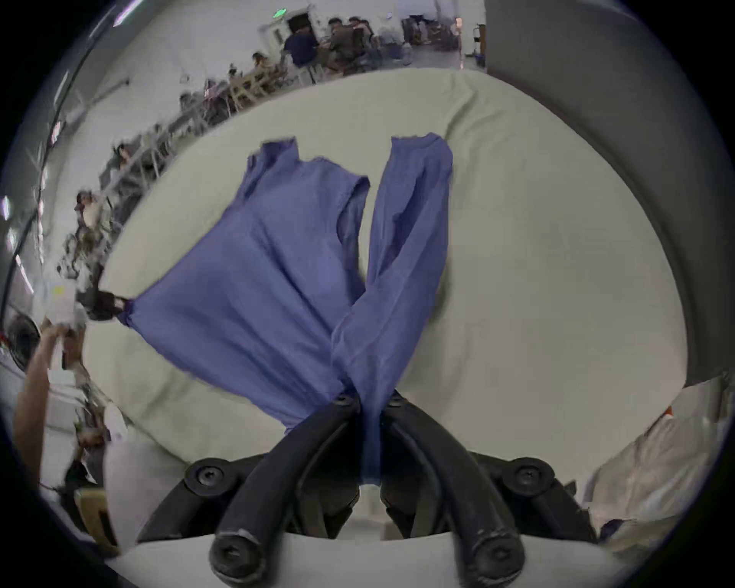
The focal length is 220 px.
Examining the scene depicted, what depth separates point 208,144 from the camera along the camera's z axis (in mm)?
543

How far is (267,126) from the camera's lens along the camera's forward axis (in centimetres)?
46.6

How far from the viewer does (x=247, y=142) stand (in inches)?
17.41

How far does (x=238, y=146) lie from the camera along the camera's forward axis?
17.42 inches

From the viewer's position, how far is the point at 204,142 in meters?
0.586

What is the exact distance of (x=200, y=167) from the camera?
1.486 ft

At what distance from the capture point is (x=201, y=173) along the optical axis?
1.397ft

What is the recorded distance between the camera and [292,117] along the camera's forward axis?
0.459 metres

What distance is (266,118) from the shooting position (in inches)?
20.12
